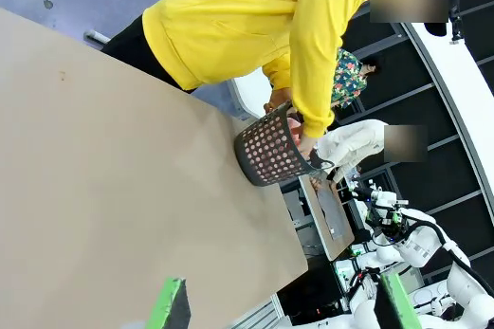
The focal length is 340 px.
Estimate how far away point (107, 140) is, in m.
0.541
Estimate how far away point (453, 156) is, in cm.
458.0
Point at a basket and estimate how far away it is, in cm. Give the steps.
Position in the image: (269, 158)
Edge pixels: (258, 120), (287, 179)
Apparent size = sqrt((287 - 258)**2 + (179 - 120)**2) = 66 px
True size ~ 20.4 cm
Depth = focal length * true size / apparent size = 340 * 20.4 / 66 = 105.1 cm
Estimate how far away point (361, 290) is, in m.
2.441
